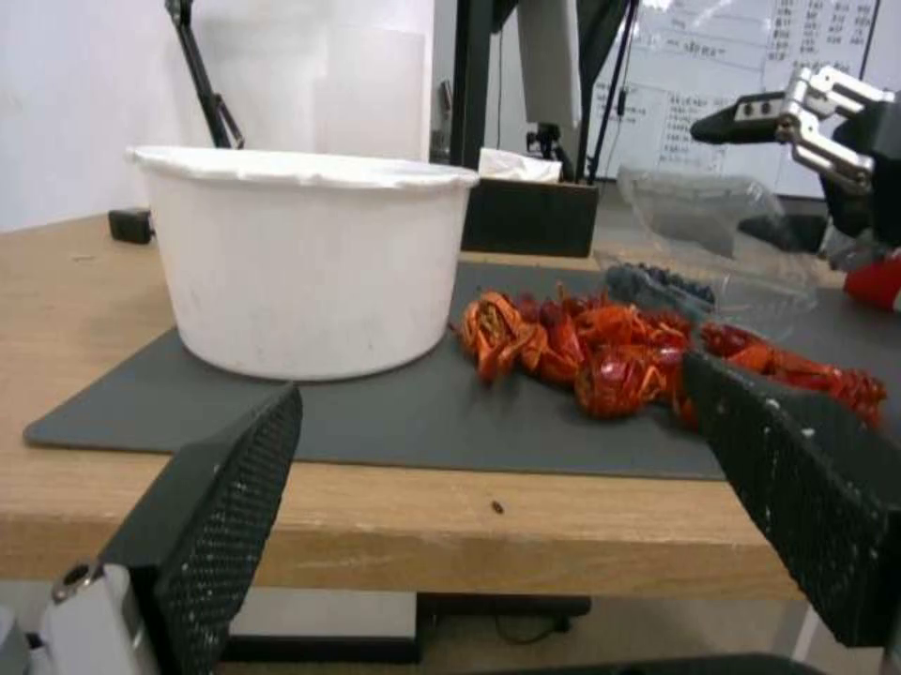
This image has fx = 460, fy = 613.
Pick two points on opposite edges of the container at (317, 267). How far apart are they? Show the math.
Real size ≈ 17.9 cm
Opposite edges: (161, 256), (454, 277)
Size in the image = √((454 - 161)² + (277 - 256)²) = 294 px
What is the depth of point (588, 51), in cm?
126.7
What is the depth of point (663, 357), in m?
0.262
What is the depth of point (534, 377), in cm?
29.7
